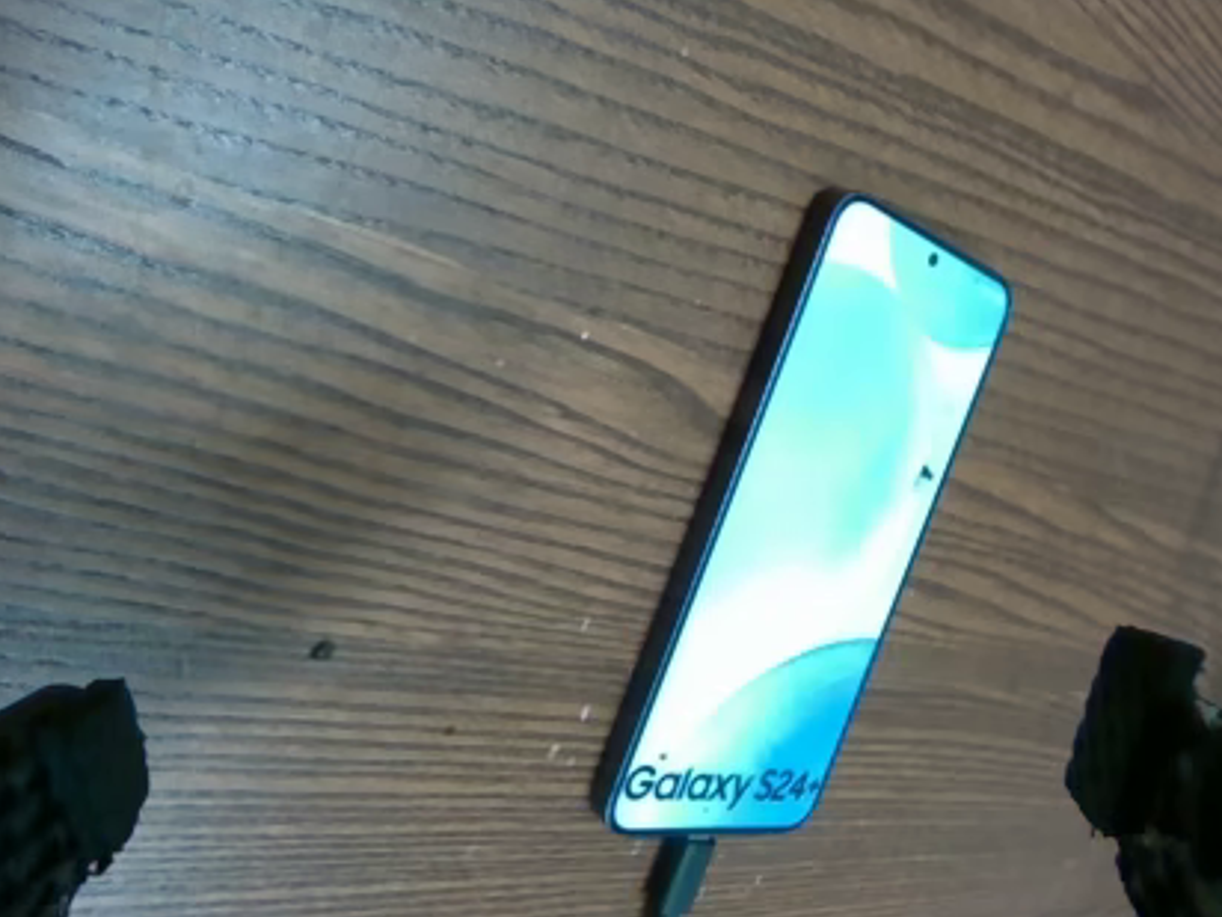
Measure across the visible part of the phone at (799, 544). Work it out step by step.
Physical span ~ 15.6 cm
Edges: (690, 831), (921, 230)
Span in the image = sqrt((921 - 690)**2 + (831 - 230)**2) = 644 px
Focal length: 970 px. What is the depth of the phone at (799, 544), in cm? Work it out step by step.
Depth = focal length * physical span / span in the image = 970 * 15.6 / 644 = 23.5 cm
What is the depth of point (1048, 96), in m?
0.254
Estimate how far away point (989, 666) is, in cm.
31.1
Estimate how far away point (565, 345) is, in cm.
19.0
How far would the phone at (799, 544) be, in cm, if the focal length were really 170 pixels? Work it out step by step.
Depth = focal length * physical span / span in the image = 170 * 15.6 / 644 = 4.1 cm
